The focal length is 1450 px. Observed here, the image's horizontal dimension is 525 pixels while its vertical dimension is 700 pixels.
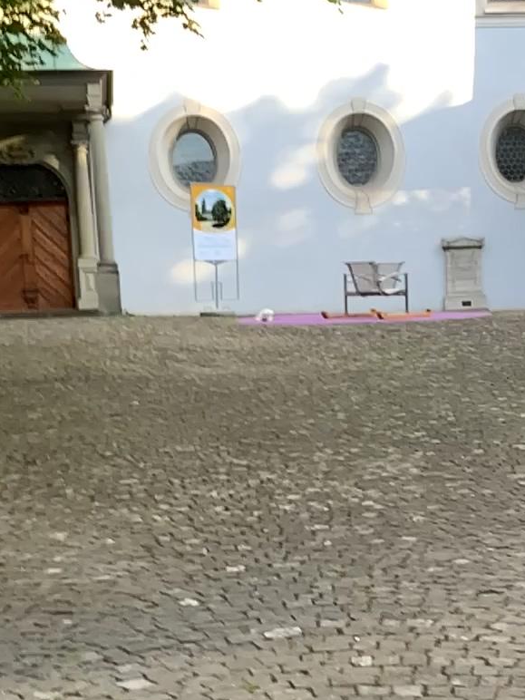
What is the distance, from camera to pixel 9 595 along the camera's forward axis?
4353 mm

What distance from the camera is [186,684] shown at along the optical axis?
3419mm

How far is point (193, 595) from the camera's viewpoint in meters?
4.33

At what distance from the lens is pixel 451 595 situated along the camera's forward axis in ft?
14.1
